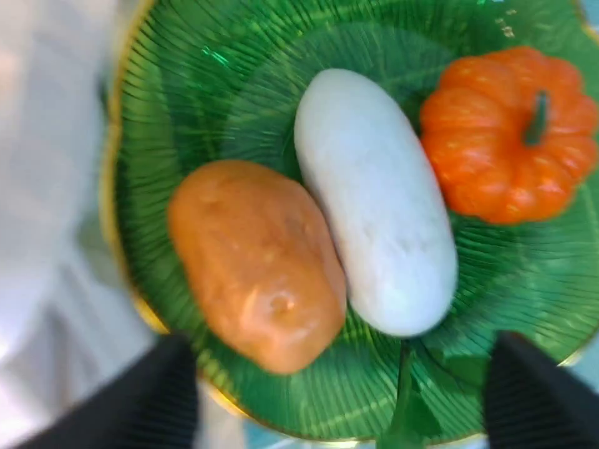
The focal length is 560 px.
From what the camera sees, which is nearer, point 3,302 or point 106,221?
point 3,302

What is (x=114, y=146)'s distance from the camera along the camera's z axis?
0.888 feet

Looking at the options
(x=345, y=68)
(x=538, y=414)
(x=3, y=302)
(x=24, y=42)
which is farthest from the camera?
(x=345, y=68)

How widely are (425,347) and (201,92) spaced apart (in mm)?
177

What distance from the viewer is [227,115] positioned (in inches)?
11.54

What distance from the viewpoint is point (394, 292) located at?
0.817 ft

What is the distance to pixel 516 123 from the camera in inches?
10.52

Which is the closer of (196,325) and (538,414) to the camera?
(538,414)

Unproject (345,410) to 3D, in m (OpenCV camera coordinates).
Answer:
(0.023, 0.095, 0.284)

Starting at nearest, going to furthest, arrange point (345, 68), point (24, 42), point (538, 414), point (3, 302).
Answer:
point (538, 414) < point (3, 302) < point (24, 42) < point (345, 68)

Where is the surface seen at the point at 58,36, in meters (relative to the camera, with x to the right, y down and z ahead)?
(-0.108, -0.085, 0.263)

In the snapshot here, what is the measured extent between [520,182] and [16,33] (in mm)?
240

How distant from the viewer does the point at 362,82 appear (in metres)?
0.275

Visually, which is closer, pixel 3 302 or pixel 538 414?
pixel 538 414

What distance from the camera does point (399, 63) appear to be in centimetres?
30.7

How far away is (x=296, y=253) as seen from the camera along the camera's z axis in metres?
0.233

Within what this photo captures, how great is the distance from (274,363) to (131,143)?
12.4cm

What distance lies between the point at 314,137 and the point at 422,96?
0.258ft

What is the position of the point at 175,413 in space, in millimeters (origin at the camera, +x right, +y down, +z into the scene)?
(-20, 31, 93)

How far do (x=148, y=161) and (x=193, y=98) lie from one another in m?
0.040

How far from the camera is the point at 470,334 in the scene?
0.303 meters

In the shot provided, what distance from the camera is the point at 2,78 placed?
261 mm

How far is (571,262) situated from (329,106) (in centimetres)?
16.3
